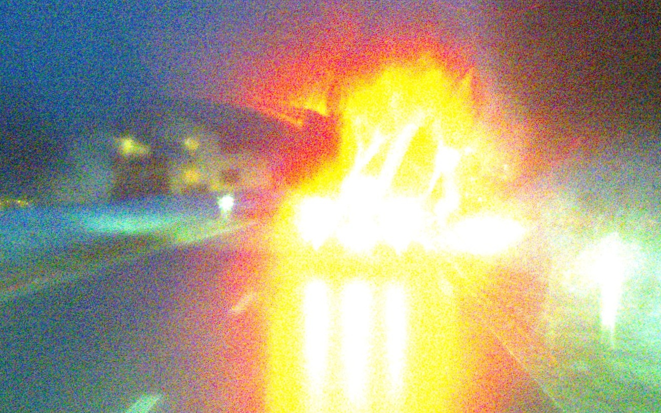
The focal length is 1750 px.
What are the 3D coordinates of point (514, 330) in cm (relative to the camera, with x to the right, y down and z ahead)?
(192, 128, 1822)

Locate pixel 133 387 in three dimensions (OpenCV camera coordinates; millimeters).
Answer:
(-1417, 1291, 12607)

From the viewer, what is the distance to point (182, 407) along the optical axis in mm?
11725

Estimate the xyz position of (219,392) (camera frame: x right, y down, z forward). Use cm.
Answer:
(-76, 127, 1208)

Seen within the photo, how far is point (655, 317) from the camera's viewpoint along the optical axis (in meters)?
18.8

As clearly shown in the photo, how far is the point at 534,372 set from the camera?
1453 cm

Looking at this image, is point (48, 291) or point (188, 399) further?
point (48, 291)

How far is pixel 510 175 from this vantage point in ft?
212

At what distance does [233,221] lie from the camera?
2494 inches

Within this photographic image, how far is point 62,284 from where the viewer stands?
24.4 m

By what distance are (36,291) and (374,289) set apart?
862 cm

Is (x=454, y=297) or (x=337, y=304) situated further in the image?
(x=454, y=297)

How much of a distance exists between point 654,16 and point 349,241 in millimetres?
10762

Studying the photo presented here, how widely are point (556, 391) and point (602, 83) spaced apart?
4103 centimetres

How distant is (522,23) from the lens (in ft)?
192

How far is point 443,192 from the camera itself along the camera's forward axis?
213ft

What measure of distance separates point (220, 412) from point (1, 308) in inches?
352

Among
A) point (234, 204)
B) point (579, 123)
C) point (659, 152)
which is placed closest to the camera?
point (659, 152)

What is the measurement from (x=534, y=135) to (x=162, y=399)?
176ft

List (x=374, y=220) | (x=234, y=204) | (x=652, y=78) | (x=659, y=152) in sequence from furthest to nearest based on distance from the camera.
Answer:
(x=234, y=204)
(x=652, y=78)
(x=659, y=152)
(x=374, y=220)

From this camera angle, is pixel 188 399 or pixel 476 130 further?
pixel 476 130

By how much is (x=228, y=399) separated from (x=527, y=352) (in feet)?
16.1

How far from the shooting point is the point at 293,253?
29463 mm
